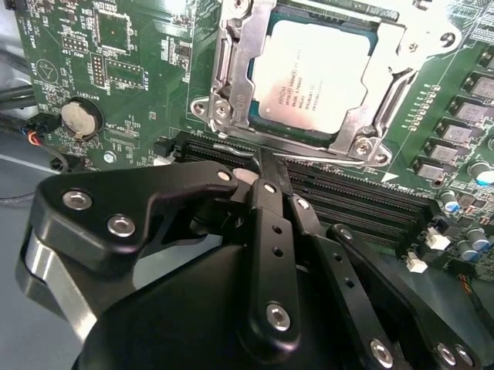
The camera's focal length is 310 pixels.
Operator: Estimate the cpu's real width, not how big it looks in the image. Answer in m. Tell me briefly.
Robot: 0.047 m
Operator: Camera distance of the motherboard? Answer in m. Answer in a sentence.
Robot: The motherboard sits about 0.154 m away.
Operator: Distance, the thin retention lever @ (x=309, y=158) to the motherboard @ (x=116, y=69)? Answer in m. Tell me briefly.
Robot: Just about 0.109 m.
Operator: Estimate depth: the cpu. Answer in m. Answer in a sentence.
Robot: It's about 0.129 m away.
